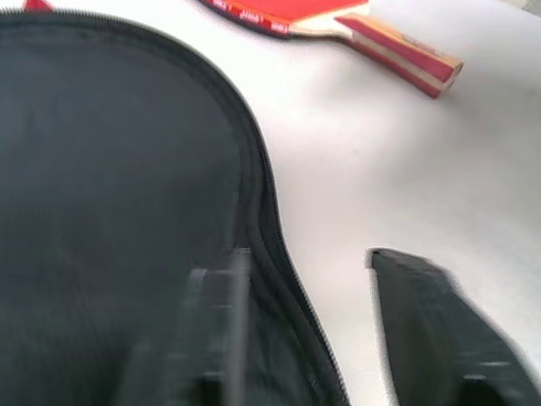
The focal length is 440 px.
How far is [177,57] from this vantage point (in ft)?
0.635

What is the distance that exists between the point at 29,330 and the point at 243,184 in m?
0.083

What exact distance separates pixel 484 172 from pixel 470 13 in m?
0.282

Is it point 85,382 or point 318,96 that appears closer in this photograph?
point 85,382

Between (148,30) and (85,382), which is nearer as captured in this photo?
(85,382)

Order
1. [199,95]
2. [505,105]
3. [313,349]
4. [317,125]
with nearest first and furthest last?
1. [313,349]
2. [199,95]
3. [317,125]
4. [505,105]

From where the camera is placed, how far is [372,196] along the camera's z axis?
0.224 meters

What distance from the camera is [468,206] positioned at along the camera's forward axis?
0.781 feet

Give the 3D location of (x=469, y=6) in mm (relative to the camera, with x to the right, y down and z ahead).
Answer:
(218, -216, 481)

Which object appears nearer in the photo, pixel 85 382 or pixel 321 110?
pixel 85 382

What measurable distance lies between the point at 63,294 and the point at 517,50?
1.511ft

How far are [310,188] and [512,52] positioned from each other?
318 millimetres

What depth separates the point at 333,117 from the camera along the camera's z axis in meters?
0.267

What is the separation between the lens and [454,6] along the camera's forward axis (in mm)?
469

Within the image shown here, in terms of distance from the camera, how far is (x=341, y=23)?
1.087 ft

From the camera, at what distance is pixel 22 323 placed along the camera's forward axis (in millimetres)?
101

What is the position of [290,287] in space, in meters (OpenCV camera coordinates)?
(0.007, 0.028, 0.144)

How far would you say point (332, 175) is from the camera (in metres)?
0.227

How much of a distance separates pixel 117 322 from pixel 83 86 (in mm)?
102

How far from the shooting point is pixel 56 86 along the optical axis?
0.540 ft

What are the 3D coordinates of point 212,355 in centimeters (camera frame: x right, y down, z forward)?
(-0.7, 2.0, 5.5)

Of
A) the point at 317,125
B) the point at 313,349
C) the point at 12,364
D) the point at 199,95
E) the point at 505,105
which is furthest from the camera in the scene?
the point at 505,105

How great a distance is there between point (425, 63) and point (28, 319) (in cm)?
28.6
